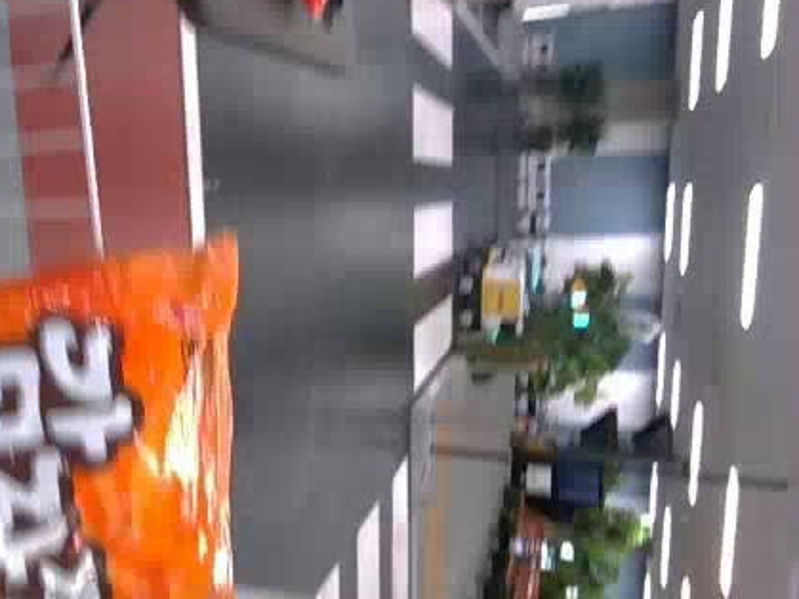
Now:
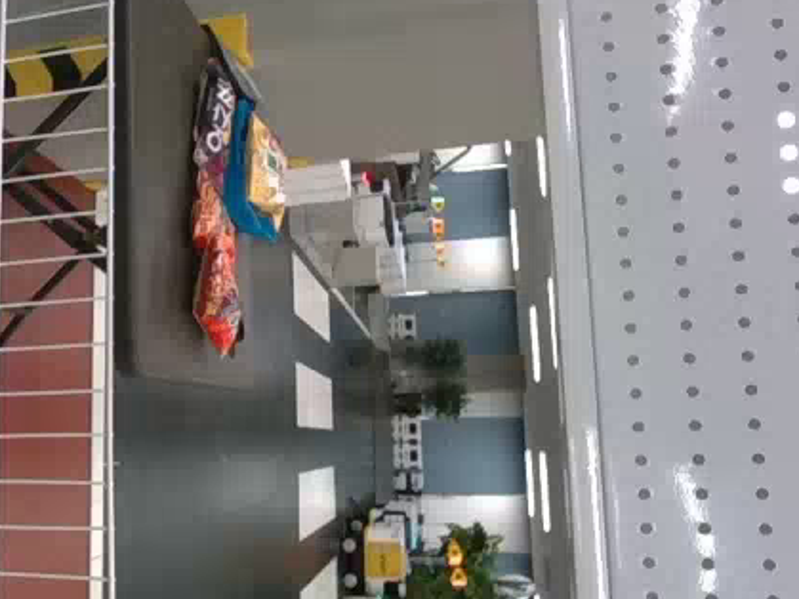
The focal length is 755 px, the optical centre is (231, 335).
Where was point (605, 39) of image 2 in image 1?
out of view
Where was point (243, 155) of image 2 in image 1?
out of view
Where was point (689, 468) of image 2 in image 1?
out of view
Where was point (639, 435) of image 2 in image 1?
out of view
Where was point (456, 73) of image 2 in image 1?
out of view
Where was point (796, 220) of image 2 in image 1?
out of view
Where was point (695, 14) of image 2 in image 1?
out of view
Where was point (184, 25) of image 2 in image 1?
out of view
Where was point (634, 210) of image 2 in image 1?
out of view
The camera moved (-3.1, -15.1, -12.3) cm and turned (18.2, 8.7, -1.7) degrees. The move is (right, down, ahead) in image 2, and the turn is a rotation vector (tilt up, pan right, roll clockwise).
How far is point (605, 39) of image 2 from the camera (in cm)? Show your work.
Match in image 1: out of view, so can't triangulate
Estimated depth ≈ 38.1 cm
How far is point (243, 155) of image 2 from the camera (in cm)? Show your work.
Match in image 1: out of view, so can't triangulate
Estimated depth ≈ 155.6 cm
